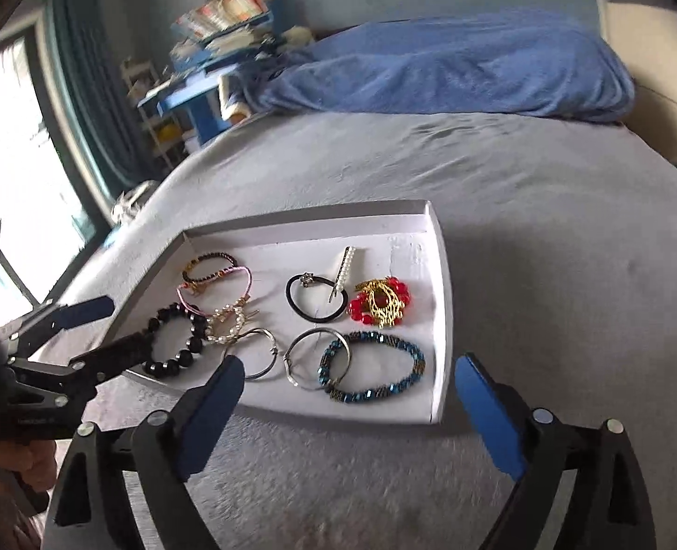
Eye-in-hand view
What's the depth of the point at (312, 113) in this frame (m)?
0.820 metres.

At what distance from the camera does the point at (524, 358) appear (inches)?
6.0 inches.

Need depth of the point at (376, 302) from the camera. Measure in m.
0.203 metres.

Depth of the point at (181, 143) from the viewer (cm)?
178.0 centimetres.

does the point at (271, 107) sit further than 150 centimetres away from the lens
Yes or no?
No.

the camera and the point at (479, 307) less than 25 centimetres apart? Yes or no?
Yes.

